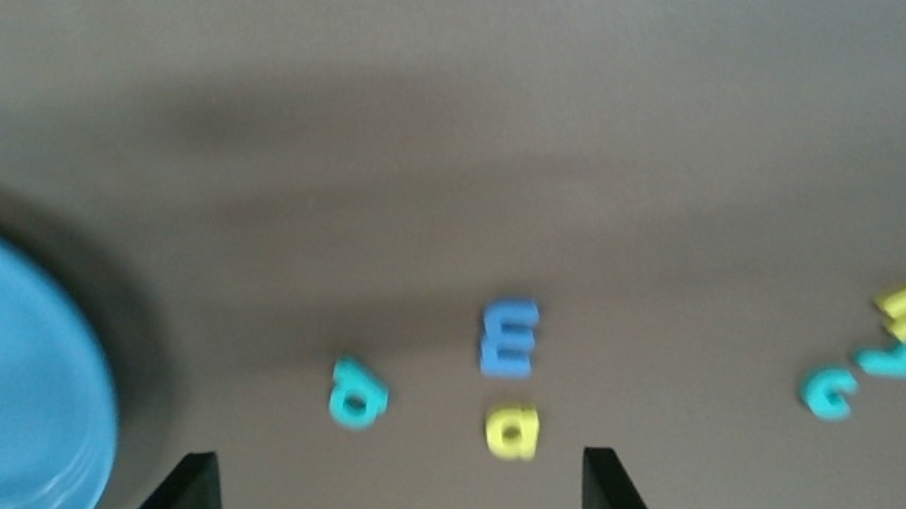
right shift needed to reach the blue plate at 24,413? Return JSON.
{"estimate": false}
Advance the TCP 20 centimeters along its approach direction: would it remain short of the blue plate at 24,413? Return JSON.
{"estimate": false}
